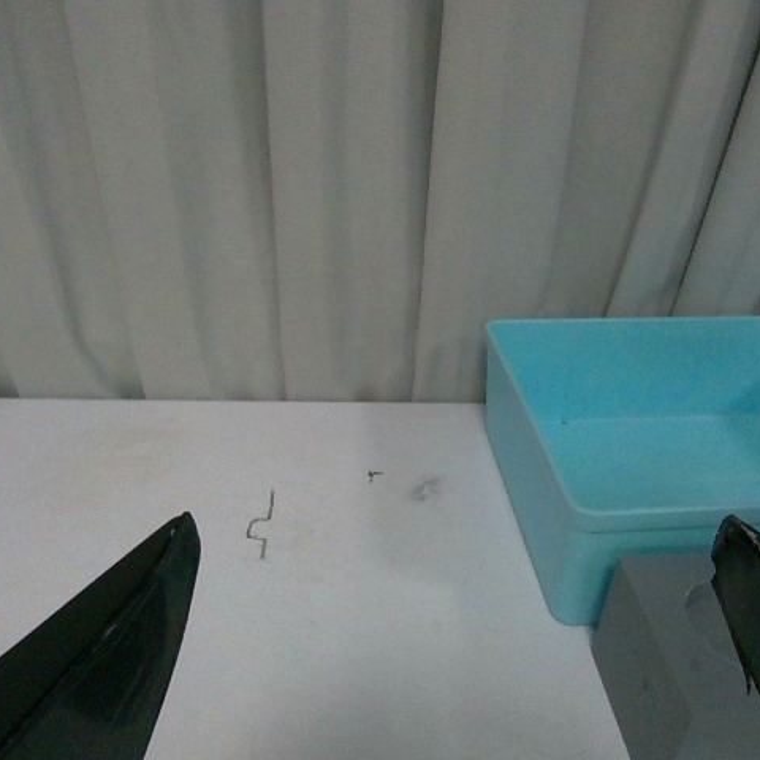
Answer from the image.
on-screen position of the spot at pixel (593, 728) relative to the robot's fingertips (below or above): below
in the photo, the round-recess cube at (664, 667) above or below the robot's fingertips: below
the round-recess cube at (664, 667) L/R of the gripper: right
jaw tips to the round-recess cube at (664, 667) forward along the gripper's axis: 4.1 inches
